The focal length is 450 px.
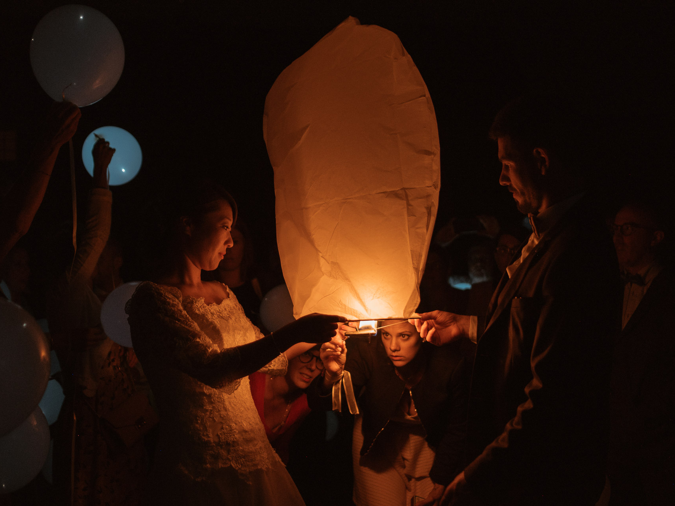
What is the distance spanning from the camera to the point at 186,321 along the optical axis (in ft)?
4.64

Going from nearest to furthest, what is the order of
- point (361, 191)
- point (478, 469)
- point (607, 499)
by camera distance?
point (478, 469) < point (361, 191) < point (607, 499)

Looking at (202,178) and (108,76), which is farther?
(108,76)

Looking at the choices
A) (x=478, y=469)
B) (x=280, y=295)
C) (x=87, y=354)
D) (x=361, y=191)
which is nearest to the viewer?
(x=478, y=469)

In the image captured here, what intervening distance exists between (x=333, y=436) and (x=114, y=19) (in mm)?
3964

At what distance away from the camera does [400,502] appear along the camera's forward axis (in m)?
2.30

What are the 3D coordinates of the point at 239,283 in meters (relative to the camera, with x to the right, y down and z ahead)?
(-0.63, 0.20, 2.89)

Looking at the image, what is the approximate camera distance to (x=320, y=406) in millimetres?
3063

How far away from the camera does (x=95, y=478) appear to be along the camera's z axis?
219cm

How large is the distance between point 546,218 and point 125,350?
2.22m

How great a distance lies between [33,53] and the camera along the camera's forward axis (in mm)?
1954

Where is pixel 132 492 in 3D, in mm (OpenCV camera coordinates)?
(-1045, 1220, 2266)

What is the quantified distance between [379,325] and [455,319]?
0.32m

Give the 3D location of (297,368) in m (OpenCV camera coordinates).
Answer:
(-0.19, 0.54, 2.09)

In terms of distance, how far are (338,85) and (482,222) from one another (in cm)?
330

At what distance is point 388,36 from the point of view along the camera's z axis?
1.47 metres

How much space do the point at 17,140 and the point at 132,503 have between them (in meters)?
3.91

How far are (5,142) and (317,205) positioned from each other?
446 cm

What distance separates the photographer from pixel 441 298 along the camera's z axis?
9.68 feet

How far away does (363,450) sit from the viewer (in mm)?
2296

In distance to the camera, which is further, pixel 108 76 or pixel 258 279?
pixel 258 279

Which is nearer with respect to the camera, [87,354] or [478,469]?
[478,469]

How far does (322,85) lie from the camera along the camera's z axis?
150cm
